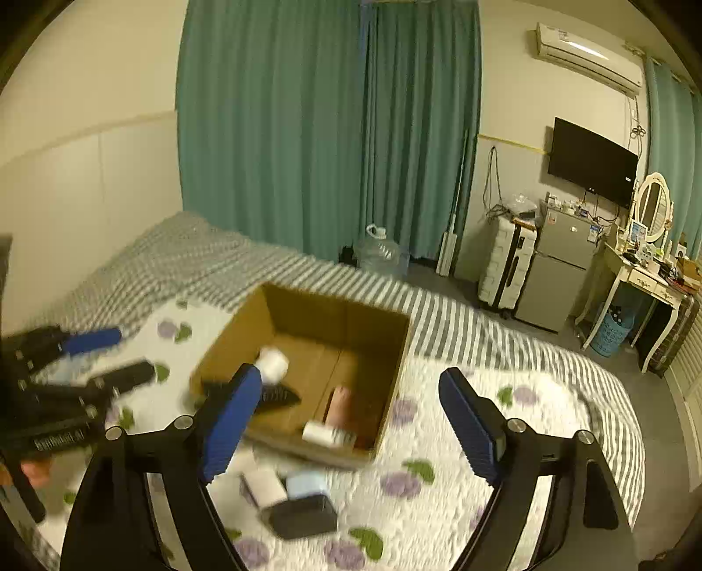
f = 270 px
Query: From where the camera sits, does pixel [485, 411] lie nearer than pixel [410, 259]?
Result: Yes
Query: Do you think pixel [187, 372] or pixel [259, 189] is closer to the camera? Reply in plain English.
Result: Going with pixel [187, 372].
Query: Tell me how far it is between pixel [259, 189] and pixel [410, 259]. Give it in metres. Reply in plain English.
Result: I get 1.47 metres.
Query: which is nearer, pixel [389, 247] or pixel [249, 123]
Reply in plain English.
Result: Pixel [249, 123] is the nearer one.
Query: How far away does pixel [551, 246] sit from the point where this was shot, in metres? Reply in plain English.
Result: 1.30 metres.
Query: How far from pixel [485, 411] is pixel [249, 123], in metres? Reply in plain English.
Result: 1.43 metres or so.
